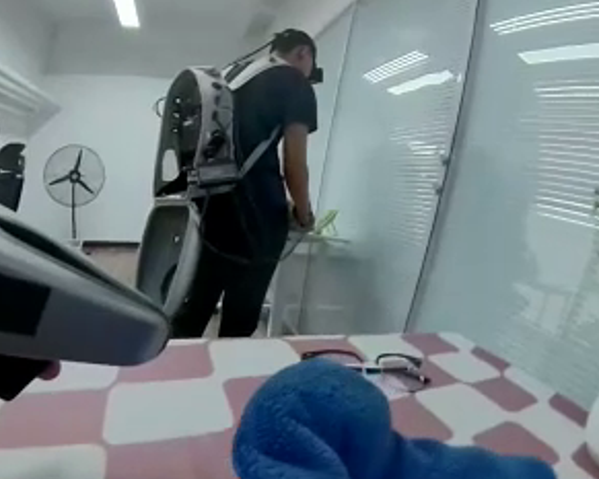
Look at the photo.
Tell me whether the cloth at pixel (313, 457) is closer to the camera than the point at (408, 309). Yes
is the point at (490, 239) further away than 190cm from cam No
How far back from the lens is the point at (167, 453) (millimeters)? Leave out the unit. 151
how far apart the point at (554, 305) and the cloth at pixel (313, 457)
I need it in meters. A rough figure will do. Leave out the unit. 0.87
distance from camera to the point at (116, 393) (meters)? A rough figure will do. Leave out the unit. 0.20
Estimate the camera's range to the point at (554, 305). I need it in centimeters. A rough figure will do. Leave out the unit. 65
